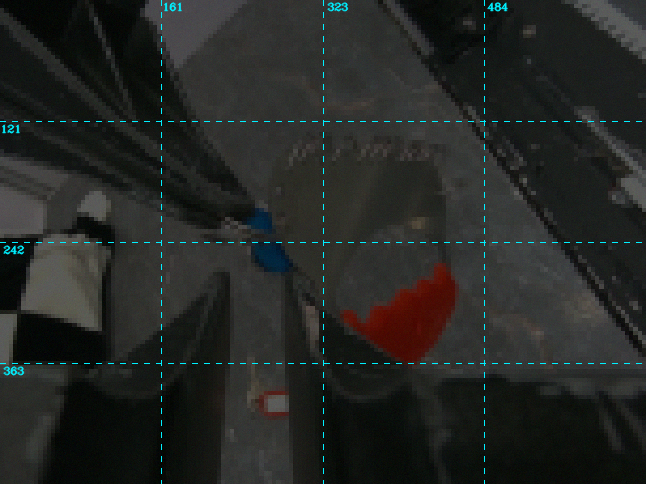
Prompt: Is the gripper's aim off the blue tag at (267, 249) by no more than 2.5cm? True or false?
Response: true

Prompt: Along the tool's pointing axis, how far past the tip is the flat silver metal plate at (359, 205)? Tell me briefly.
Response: 2.0cm more.

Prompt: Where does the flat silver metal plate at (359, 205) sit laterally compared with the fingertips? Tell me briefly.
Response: 3.3cm right or so.

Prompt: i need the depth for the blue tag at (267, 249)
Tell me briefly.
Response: It's roughly 14.0cm from the lens.

